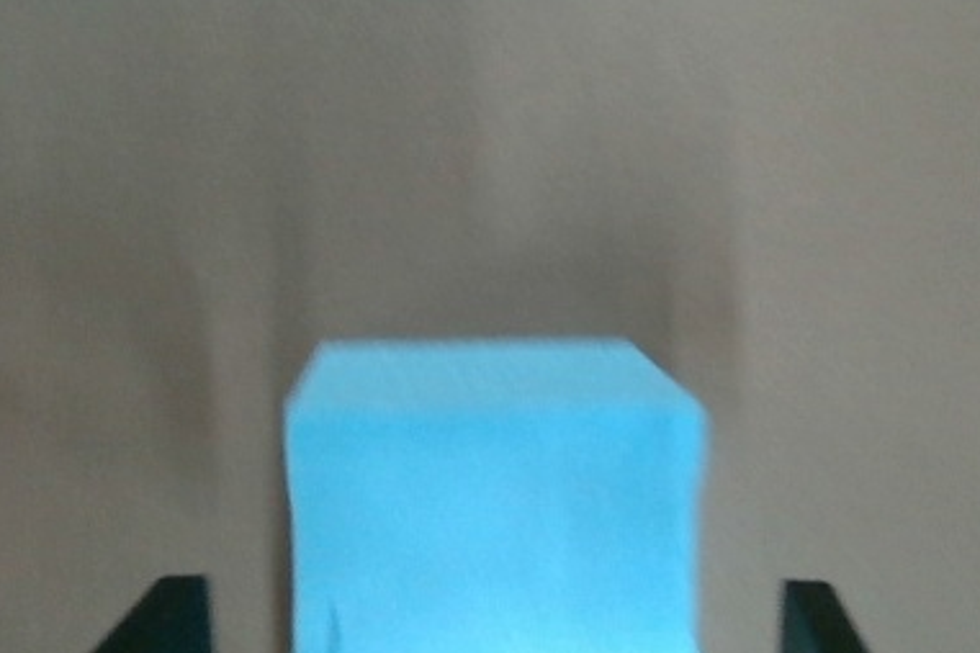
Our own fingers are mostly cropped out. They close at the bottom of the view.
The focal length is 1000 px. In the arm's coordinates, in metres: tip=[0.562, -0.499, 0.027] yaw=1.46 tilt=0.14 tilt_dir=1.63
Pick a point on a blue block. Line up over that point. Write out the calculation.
Blue block: at (495, 582)
Going straight down, the gripper lands at: (496, 647)
Offset right in the picture ≈ -0.001 m
Offset up in the picture ≈ 0.022 m
Picture right, in the arm's axes = (cos(yaw), sin(yaw)) = (cos(1.46), sin(1.46)) = (0.111, 0.994)
Picture up, in the arm's axes = (-sin(yaw), cos(yaw)) = (-0.994, 0.111)
Move = offset right × picture right + offset up × picture up = -0.001 × (0.111, 0.994) + 0.022 × (-0.994, 0.111) = (-0.022, 0.001) m
Goal = tip + move = (0.562, -0.499) + (-0.022, 0.001) = (0.540, -0.498) m
Distance to move = √((-0.022)² + 0.001²) = 0.022 m
Lined up already (within 0.02 m)? 0.022 ≥ 0.02, so no
